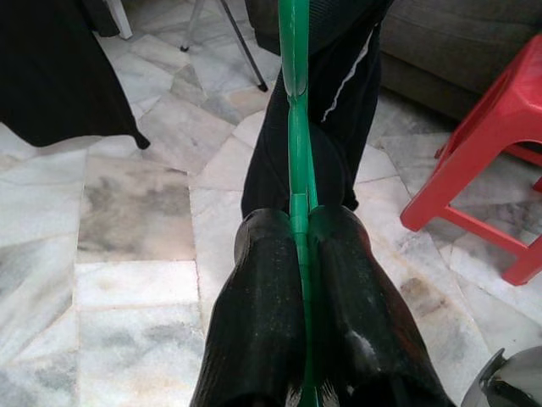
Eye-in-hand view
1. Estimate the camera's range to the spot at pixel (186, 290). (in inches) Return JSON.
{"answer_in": 34.1}
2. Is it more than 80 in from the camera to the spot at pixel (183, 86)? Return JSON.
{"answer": false}
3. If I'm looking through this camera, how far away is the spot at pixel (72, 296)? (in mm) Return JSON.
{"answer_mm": 860}
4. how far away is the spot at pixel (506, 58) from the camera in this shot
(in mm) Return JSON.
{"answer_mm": 847}
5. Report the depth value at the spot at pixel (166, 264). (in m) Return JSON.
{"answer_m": 0.903}
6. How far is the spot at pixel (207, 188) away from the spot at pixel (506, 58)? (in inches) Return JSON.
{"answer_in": 33.7}
